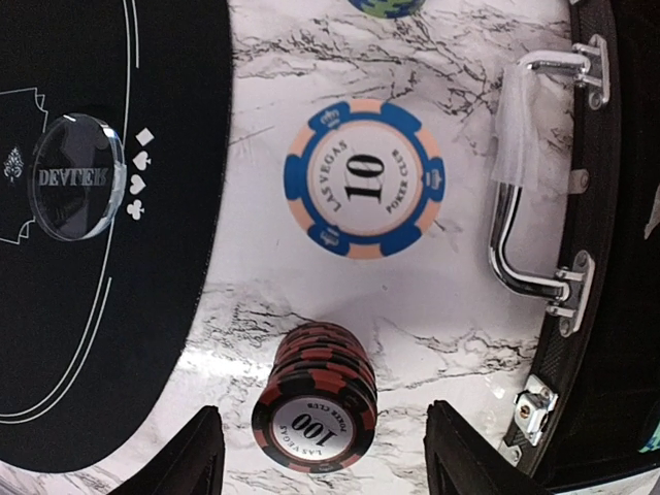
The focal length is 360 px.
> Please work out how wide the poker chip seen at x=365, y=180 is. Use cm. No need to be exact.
4 cm
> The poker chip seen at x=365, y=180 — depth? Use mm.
84 mm
